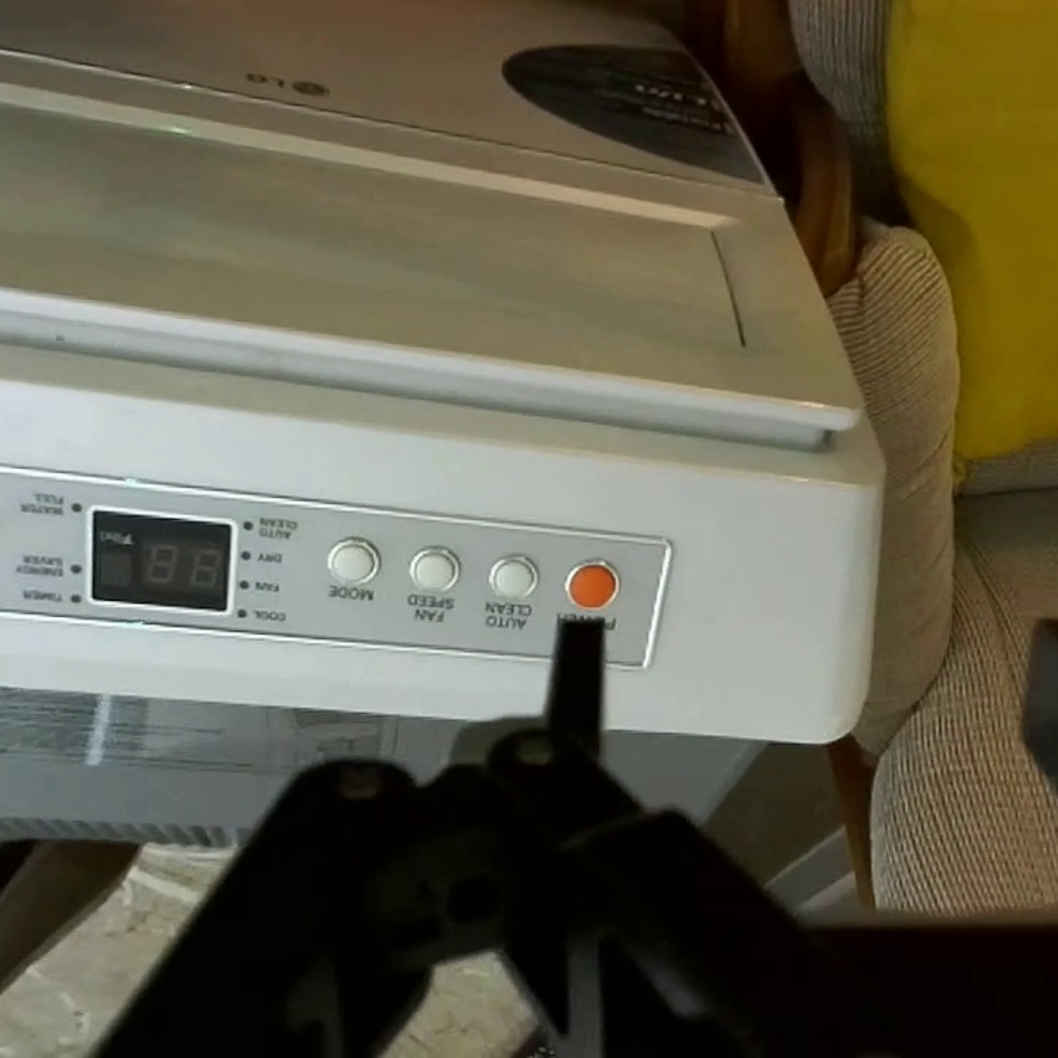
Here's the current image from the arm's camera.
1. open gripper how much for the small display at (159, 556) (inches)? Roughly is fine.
1 inch.
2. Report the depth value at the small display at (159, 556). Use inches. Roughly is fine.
13 inches.
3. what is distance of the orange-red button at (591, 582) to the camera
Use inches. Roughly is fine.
14 inches.
